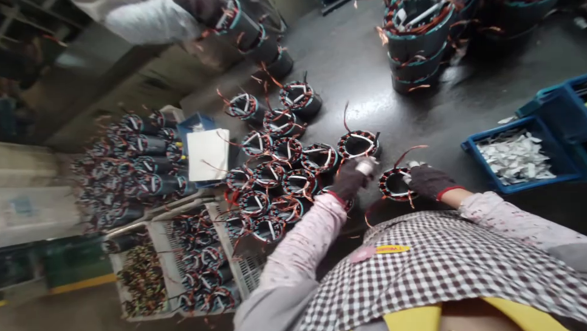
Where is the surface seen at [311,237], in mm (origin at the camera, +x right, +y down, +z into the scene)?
(34, 179, 347)

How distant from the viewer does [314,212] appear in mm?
371

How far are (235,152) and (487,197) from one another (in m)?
0.86

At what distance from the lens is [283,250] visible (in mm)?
348

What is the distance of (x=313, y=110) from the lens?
0.66 meters

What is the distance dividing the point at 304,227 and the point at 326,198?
0.09m

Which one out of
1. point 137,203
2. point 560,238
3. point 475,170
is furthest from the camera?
point 137,203

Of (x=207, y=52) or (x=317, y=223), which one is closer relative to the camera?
(x=317, y=223)

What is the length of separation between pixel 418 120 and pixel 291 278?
57.8 centimetres

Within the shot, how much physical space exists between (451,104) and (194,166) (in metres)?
0.91

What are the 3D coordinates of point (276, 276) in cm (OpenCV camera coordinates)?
(-2.6, 22.8, 28.9)

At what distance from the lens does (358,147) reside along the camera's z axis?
1.881 ft

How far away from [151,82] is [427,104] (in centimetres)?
161.4

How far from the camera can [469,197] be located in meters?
0.29

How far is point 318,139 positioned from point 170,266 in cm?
107.8

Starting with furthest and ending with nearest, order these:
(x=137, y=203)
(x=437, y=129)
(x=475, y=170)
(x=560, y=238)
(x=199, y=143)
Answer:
(x=137, y=203)
(x=199, y=143)
(x=437, y=129)
(x=475, y=170)
(x=560, y=238)

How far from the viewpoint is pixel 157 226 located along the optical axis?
3.641 feet

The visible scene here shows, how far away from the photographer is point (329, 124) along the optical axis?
2.145 ft

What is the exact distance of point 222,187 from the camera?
0.86 meters

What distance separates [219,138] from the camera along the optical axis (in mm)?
798

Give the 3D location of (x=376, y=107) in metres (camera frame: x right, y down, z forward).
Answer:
(0.257, -0.237, 0.572)

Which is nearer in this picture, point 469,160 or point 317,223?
point 317,223
